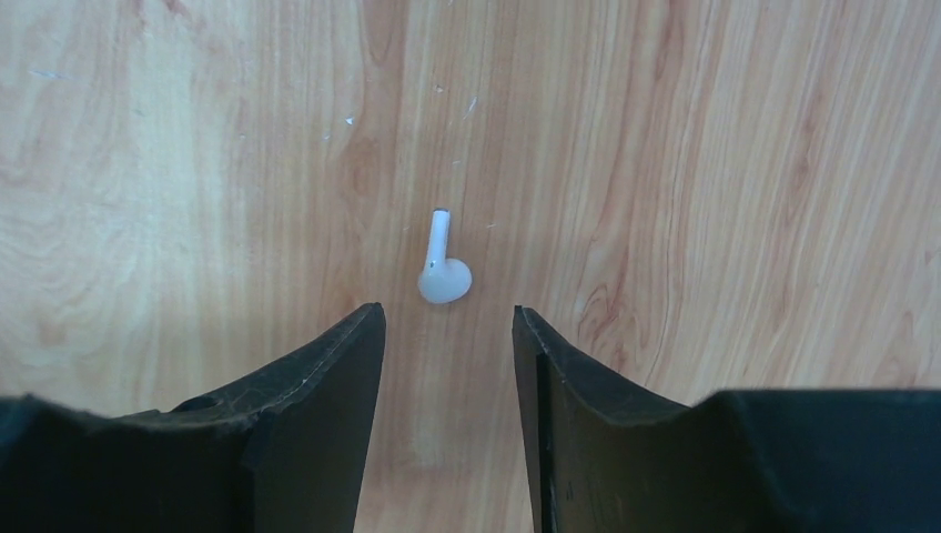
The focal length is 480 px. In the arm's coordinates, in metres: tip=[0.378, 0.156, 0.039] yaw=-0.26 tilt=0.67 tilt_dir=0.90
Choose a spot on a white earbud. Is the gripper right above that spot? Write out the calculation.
White earbud: at (445, 278)
Spot straight below the gripper: (430, 297)
Gap right in the picture ≈ 0.005 m
Gap up in the picture ≈ 0.007 m
Picture right, in the arm's axes = (cos(yaw), sin(yaw)) = (cos(-0.26), sin(-0.26)) = (0.966, -0.257)
Picture up, in the arm's axes = (-sin(yaw), cos(yaw)) = (0.257, 0.966)
Move = gap right × picture right + gap up × picture up = 0.005 × (0.966, -0.257) + 0.007 × (0.257, 0.966) = (0.007, 0.005) m
Goal = tip + move = (0.378, 0.156) + (0.007, 0.005) = (0.385, 0.161) m
Distance to move = √(0.007² + 0.005²) = 0.009 m
Lined up (within 0.02 m)? 0.009 < 0.02, so yes
